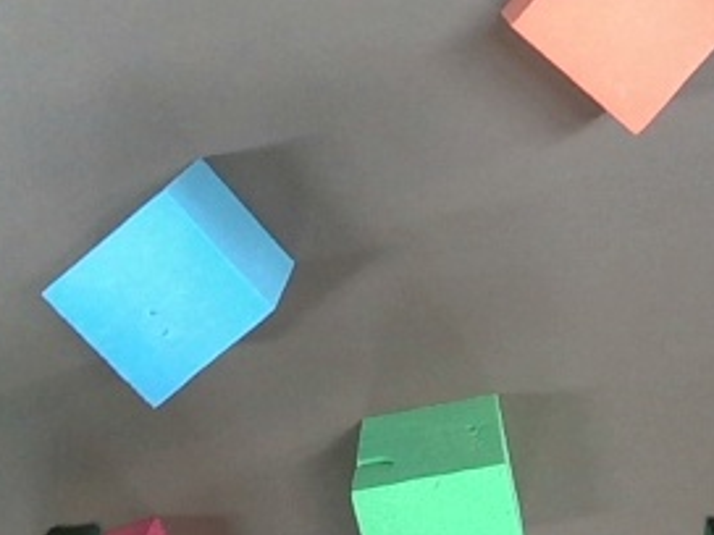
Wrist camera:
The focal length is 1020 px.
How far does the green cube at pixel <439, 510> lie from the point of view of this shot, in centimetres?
Somewhere near 39.4cm.
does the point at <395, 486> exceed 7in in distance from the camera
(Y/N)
Y
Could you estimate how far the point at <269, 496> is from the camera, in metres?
Around 0.465m.
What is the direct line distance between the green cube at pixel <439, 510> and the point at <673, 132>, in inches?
~6.9in
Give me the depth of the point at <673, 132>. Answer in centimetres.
Depth: 40.3cm.
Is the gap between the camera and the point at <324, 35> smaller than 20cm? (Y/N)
N
